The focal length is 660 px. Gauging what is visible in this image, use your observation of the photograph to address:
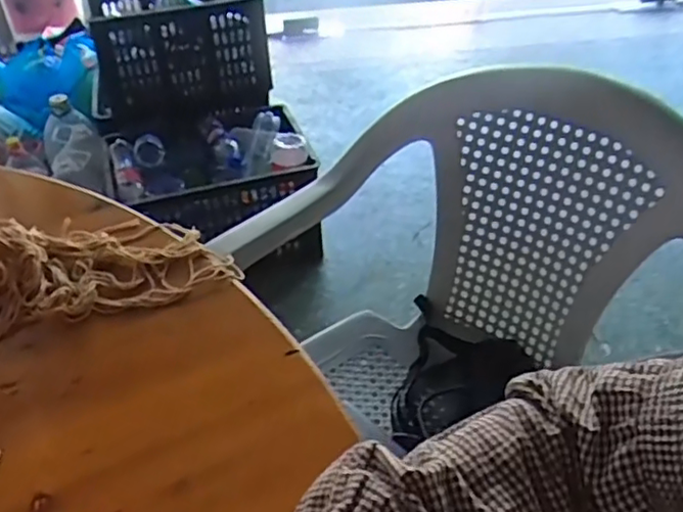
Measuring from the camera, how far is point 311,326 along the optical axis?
157.7 centimetres

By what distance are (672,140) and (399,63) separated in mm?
2006

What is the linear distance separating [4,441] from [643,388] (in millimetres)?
377

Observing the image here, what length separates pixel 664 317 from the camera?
1.53 m

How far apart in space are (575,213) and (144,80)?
118.6cm

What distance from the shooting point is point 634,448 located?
1.028ft

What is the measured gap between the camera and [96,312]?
49.8cm

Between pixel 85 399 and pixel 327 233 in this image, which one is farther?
pixel 327 233

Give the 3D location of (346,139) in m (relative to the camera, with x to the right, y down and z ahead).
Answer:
(0.015, -0.409, 2.312)

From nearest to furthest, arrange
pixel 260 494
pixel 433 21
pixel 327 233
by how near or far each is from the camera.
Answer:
pixel 260 494 → pixel 327 233 → pixel 433 21

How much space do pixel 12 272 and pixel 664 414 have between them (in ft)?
1.49

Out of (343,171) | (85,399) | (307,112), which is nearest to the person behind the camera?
(85,399)

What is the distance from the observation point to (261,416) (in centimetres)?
42.1

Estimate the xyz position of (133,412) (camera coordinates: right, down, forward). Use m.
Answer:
(-0.136, 0.102, 0.421)

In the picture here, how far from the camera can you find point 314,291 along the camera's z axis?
1.61 meters

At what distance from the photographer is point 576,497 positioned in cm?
33.2

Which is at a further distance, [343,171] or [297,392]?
[343,171]

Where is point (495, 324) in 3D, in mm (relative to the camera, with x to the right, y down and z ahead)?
(218, 97, 941)

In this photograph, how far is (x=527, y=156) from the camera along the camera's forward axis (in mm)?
840

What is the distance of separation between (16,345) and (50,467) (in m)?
0.12

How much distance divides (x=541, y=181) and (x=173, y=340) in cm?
54.2

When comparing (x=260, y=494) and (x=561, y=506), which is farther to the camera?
(x=260, y=494)

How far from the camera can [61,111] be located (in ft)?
5.50
